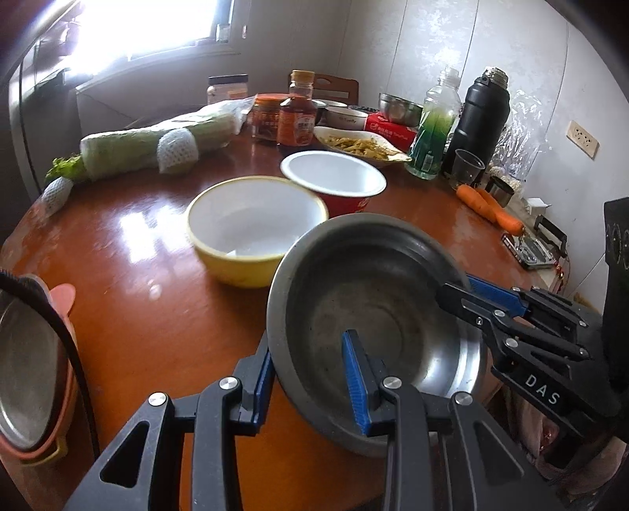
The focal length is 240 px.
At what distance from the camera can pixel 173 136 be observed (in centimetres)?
25.2

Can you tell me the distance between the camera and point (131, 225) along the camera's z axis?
0.711 ft

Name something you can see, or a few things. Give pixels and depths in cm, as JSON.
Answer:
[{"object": "yellow bowl", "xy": [256, 228], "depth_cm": 22.0}, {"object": "steel bowl", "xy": [377, 315], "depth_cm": 16.6}]

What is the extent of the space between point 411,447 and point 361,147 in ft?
1.448

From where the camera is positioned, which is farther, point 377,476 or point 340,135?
point 340,135

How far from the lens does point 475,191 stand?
0.345 meters

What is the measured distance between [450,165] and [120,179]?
2.054 ft

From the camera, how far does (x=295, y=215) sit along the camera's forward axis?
211 mm

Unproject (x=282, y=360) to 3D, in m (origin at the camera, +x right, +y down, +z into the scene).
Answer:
(-0.013, 0.037, 0.099)

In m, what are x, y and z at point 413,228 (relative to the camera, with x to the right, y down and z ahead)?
(0.073, -0.034, 0.162)

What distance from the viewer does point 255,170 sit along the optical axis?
1.072 feet

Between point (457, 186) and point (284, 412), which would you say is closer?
point (284, 412)

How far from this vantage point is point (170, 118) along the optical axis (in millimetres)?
873

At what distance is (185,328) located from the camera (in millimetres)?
156

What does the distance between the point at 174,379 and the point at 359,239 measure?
0.508 ft

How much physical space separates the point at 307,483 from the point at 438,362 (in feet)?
0.387

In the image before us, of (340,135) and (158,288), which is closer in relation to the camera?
(158,288)

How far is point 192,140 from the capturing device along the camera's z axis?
0.269m
